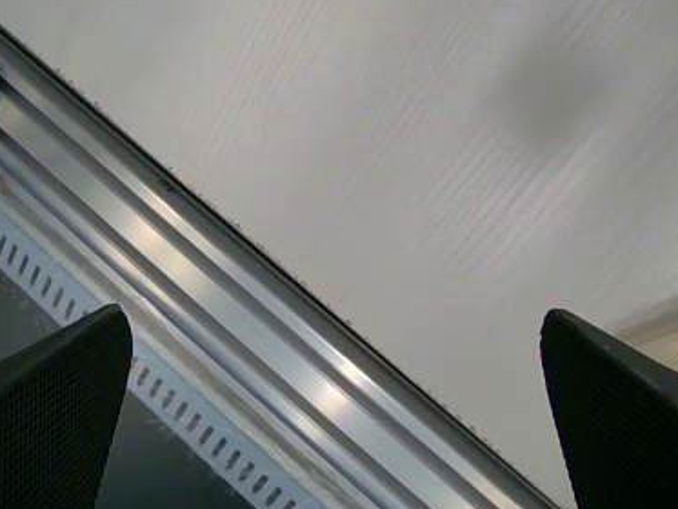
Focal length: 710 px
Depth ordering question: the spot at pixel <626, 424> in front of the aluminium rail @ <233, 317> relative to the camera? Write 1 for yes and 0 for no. 1
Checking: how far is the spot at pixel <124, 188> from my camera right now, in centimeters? ~41.5 cm
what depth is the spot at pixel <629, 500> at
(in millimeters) ~101 mm
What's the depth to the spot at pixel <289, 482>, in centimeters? ~42.7 cm
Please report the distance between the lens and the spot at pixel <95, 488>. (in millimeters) ~126 mm
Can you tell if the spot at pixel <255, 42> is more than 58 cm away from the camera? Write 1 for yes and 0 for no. 0
